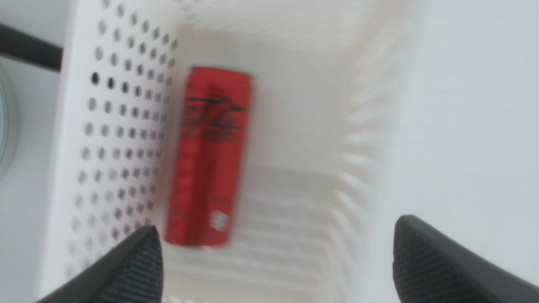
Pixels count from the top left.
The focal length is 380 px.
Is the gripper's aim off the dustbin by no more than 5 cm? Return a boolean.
false
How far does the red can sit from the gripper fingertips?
roughly 16.0 cm
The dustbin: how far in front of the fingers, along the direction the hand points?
roughly 12.3 cm
